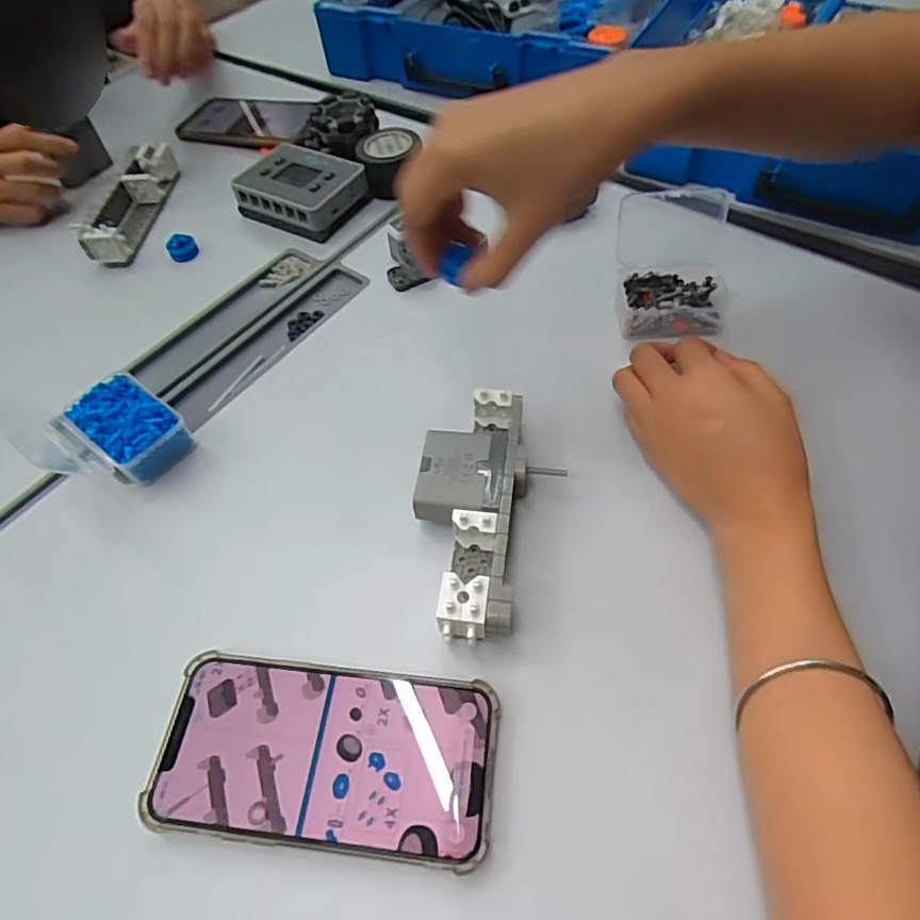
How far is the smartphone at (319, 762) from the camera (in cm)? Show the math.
Opposite edges: (158, 748), (493, 783)
Actual span across the line of sight ~ 16.6 cm
Span in pixels = sqrt((493 - 158)**2 + (783 - 748)**2) = 337 px
Focal length ~ 600 px
Distance = focal length * actual span / span in pixels = 600 * 16.6 / 337 = 29.6 cm
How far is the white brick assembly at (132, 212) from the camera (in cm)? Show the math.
Opposite edges: (173, 152), (88, 258)
Actual span across the line of sight ~ 12.6 cm
Span in pixels = sqrt((173 - 88)**2 + (258 - 152)**2) = 136 px
Distance = focal length * actual span / span in pixels = 600 * 12.6 / 136 = 55.6 cm
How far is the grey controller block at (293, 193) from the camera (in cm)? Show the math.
Opposite edges: (241, 172), (357, 211)
Actual span across the line of sight ~ 11.1 cm
Span in pixels = sqrt((357 - 241)**2 + (211 - 172)**2) = 122 px
Distance = focal length * actual span / span in pixels = 600 * 11.1 / 122 = 54.6 cm
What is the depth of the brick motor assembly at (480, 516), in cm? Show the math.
Opposite edges: (522, 397), (439, 631)
Actual span across the line of sight ~ 14.7 cm
Span in pixels = sqrt((522 - 439)**2 + (631 - 397)**2) = 248 px
Distance = focal length * actual span / span in pixels = 600 * 14.7 / 248 = 35.6 cm
